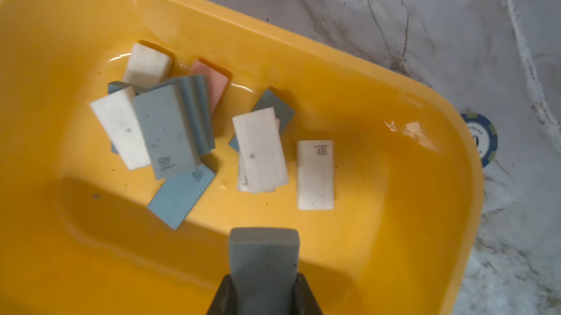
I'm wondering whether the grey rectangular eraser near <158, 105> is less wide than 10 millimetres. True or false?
false
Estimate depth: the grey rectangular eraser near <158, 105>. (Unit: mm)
about 129 millimetres
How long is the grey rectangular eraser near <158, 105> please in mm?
about 44 millimetres
